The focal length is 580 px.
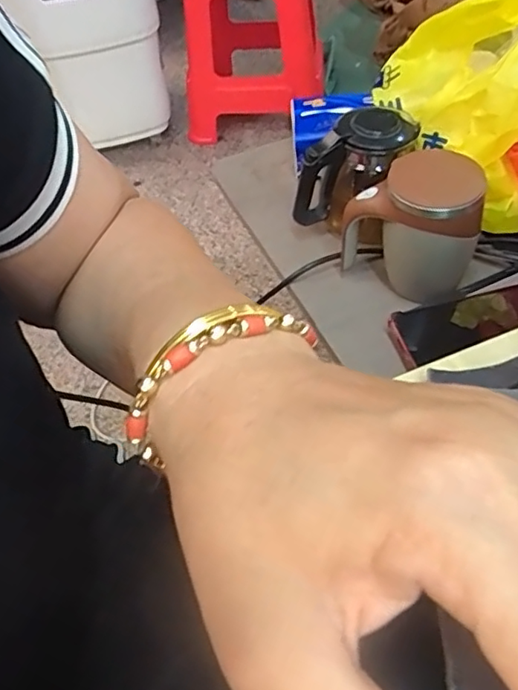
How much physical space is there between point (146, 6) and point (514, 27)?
1097mm

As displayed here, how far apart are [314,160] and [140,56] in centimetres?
109.9

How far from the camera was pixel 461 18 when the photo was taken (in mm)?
591

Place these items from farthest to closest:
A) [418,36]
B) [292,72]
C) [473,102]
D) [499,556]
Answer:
[292,72]
[418,36]
[473,102]
[499,556]

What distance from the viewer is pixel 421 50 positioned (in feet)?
2.213

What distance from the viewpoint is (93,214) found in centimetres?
27.2

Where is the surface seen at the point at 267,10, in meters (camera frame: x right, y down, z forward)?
(0.033, -1.323, 2.242)

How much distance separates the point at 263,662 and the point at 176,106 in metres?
1.970

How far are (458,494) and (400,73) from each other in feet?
2.341

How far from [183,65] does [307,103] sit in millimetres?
1375

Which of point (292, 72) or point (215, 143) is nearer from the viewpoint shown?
point (292, 72)

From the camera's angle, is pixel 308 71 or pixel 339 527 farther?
pixel 308 71

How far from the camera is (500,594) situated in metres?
0.092

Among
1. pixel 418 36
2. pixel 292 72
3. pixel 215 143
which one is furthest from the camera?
pixel 215 143

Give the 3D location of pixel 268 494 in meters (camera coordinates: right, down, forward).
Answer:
(0.002, 0.030, 0.119)

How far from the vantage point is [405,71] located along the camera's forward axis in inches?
27.74

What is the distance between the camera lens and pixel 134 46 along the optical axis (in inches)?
57.36

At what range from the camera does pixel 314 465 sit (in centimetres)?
11.6

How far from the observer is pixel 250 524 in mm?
119

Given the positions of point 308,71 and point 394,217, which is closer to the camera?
point 394,217

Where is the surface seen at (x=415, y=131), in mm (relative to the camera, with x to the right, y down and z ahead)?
(166, -226, 596)

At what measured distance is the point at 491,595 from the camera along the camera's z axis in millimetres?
92
